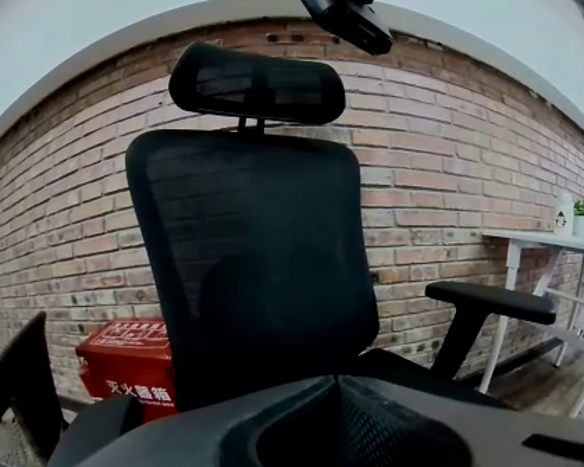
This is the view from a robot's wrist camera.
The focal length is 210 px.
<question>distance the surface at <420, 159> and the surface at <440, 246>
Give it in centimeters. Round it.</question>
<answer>The surface at <420, 159> and the surface at <440, 246> are 31 cm apart.</answer>
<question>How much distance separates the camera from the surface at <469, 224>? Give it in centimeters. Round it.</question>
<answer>The estimated depth of the surface at <469, 224> from the camera is 61 cm.</answer>
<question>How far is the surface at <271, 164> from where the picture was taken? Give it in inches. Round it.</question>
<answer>The surface at <271, 164> has a depth from the camera of 20 in.</answer>
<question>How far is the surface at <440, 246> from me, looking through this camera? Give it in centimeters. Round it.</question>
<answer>The distance between the lens and the surface at <440, 246> is 61 cm.</answer>
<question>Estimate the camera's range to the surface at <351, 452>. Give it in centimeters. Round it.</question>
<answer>Measured from the camera, the surface at <351, 452> is 6 cm away.</answer>
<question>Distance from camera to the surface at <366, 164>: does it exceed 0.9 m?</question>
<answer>No</answer>
